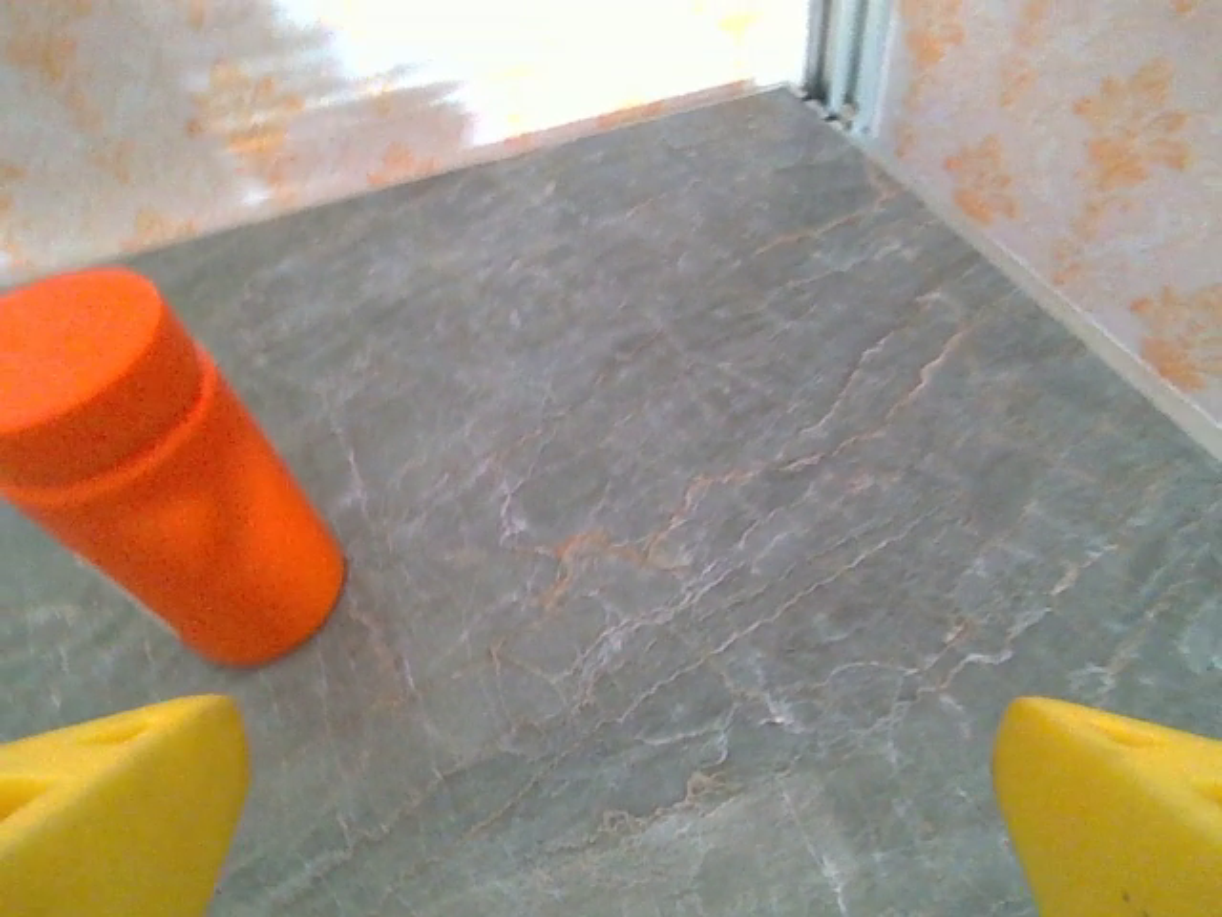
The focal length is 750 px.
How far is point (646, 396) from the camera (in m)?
0.282
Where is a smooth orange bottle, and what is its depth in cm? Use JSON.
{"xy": [134, 453], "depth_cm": 15.9}
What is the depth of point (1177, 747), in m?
0.076
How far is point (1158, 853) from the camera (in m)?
0.068
